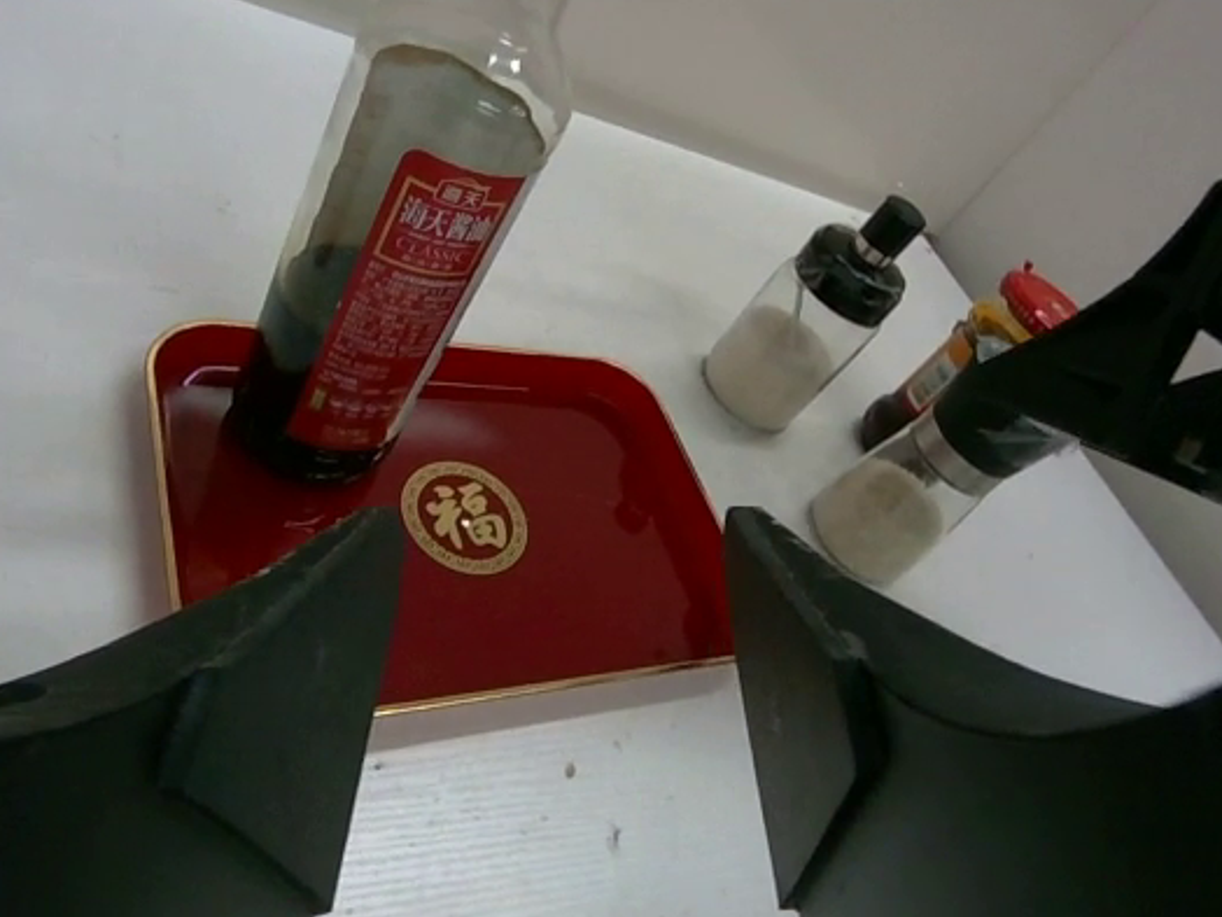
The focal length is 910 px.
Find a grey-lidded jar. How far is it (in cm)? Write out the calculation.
Position in the image: (819, 309)
Edges: (724, 407), (915, 209)
Apparent size = √((915 - 724)² + (407 - 209)²) = 275 px
Physical size ≈ 14.6 cm
Distance from the camera = focal length · physical size / apparent size = 910 · 14.6 / 275 = 48.3 cm
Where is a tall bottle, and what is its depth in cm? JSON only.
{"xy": [451, 115], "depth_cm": 24.3}
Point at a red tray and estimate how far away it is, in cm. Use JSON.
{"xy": [574, 570], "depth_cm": 38.5}
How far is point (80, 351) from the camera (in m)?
0.34
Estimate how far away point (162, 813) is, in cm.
6.9
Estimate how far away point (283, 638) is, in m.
0.10
